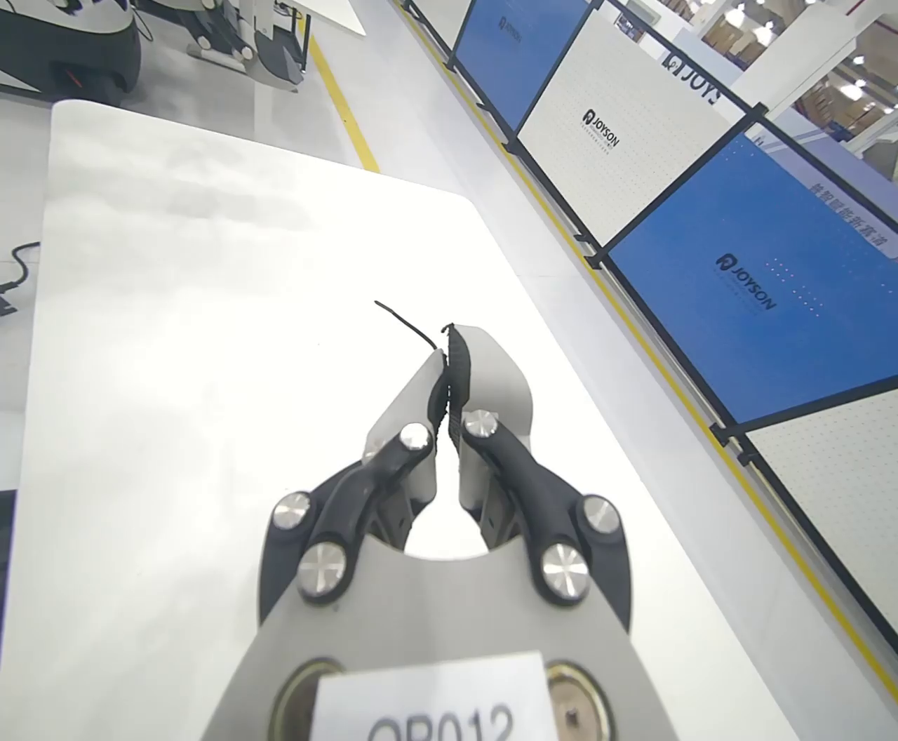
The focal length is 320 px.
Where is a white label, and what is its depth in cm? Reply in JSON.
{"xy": [497, 698], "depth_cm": 4.4}
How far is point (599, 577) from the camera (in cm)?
6.0
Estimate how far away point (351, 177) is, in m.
0.51
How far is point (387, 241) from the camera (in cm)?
47.0
